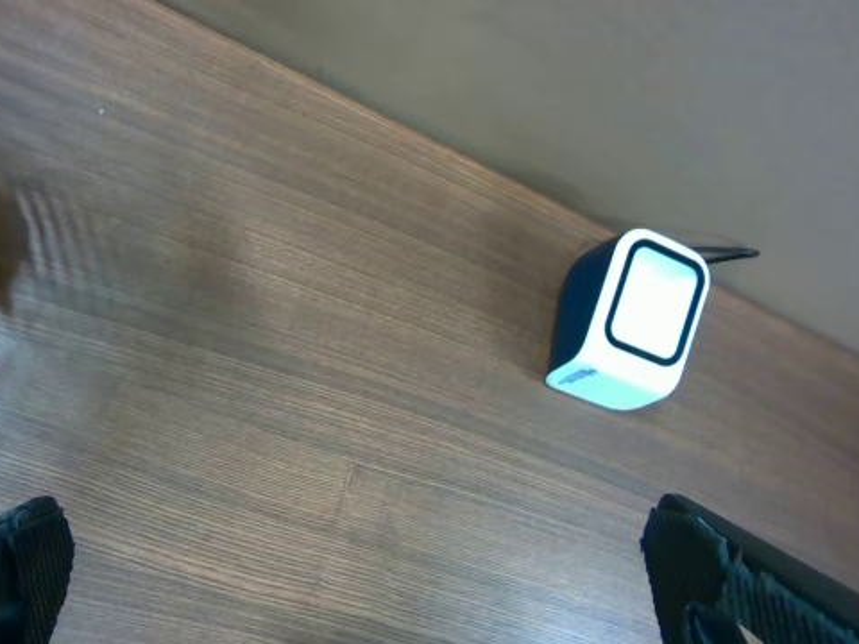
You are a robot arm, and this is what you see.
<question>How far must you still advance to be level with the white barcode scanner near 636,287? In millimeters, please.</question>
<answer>Roughly 325 millimeters ahead of the tips.</answer>
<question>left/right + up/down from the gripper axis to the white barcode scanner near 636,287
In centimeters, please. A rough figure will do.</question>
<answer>It's 20 centimeters right and 9 centimeters down in the gripper's frame.</answer>
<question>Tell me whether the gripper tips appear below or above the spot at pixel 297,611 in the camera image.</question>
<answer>The gripper tips appear above the spot at pixel 297,611 in the camera image.</answer>
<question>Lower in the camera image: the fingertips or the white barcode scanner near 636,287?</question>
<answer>In the camera image, the fingertips appear lower than the white barcode scanner near 636,287.</answer>
